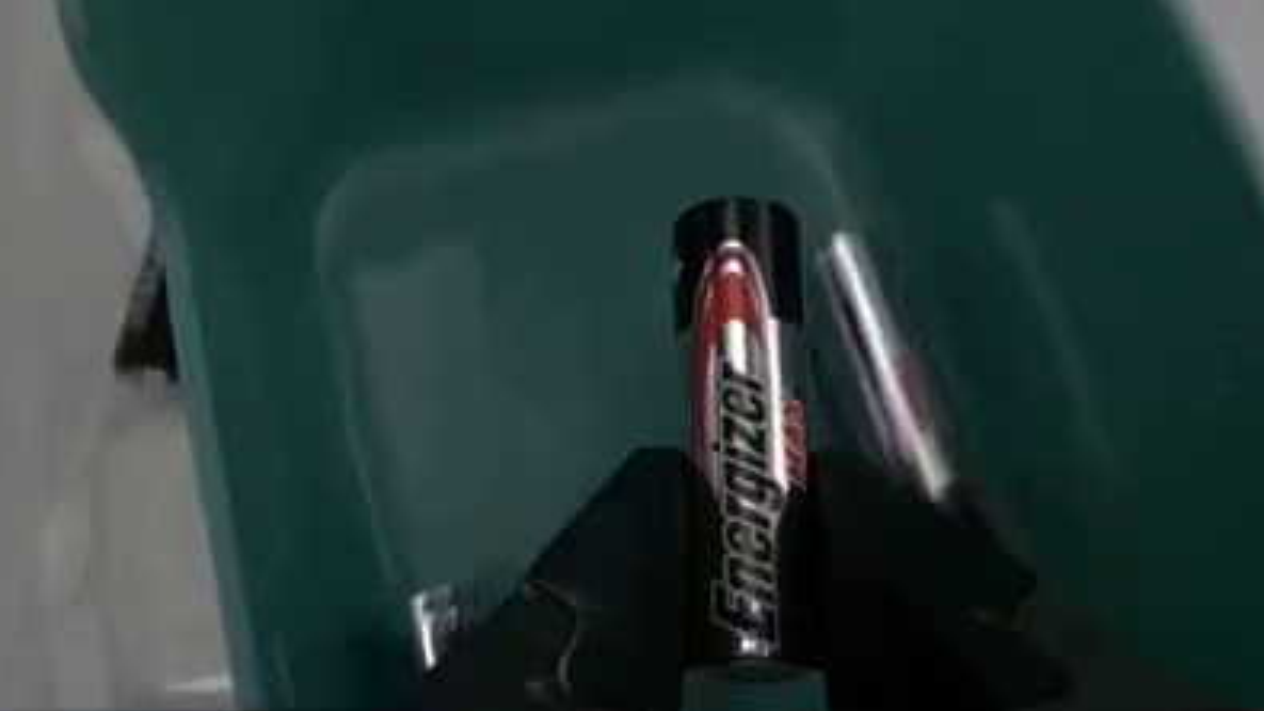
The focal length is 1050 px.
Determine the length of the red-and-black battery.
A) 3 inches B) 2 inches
B)
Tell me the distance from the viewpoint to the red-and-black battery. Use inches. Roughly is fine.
4 inches.
